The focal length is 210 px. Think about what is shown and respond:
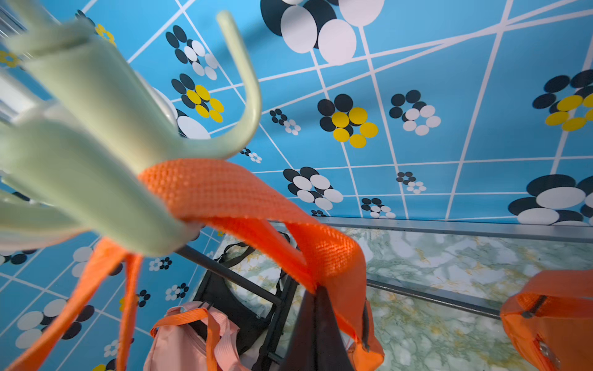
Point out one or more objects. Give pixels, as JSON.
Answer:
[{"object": "pale green hook", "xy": [81, 144]}]

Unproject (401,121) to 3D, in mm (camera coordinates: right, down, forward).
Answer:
(157, -94, 349)

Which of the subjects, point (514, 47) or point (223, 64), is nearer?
point (514, 47)

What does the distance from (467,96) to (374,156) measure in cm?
17.0

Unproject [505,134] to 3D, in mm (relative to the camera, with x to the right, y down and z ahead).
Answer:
(296, -66, 310)

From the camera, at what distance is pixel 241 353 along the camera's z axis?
48.4cm

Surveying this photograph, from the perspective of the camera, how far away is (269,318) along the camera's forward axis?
1.620ft

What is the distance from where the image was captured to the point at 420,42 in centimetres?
25.9

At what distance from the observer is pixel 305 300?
81 mm

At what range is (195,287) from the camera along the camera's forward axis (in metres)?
0.723

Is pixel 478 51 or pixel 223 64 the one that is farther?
pixel 223 64

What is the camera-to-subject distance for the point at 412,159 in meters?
0.398

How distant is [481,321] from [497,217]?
0.663ft

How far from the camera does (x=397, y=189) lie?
1.539 feet

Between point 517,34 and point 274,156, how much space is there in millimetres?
439

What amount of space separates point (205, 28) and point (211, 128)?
22.3 centimetres

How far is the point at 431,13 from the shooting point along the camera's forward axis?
0.235 m

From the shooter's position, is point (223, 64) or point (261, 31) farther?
point (223, 64)
